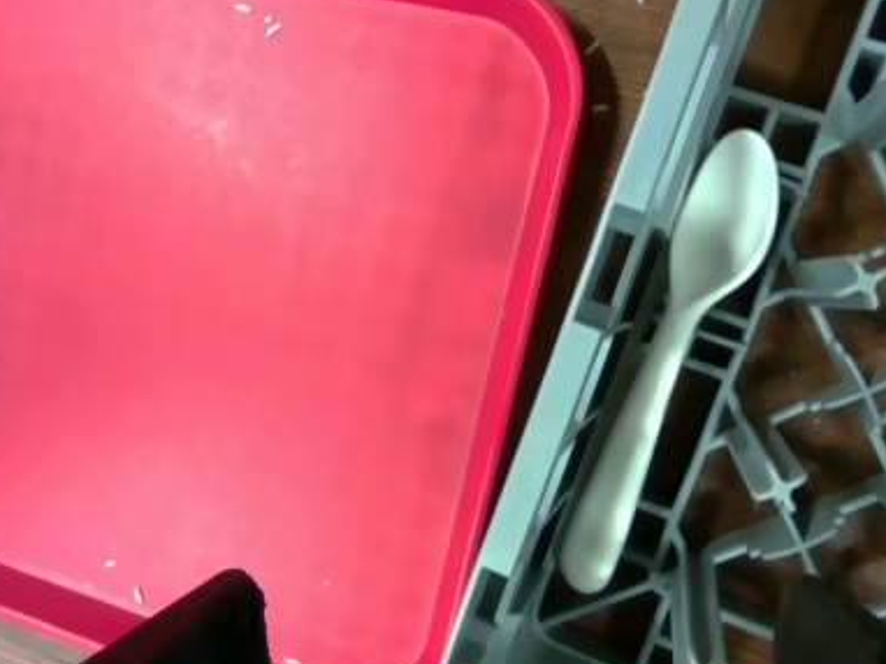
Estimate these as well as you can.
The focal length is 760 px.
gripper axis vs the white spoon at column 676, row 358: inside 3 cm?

Nope

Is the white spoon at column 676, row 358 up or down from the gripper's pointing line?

Down

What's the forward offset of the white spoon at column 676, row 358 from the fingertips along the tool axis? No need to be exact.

14 cm

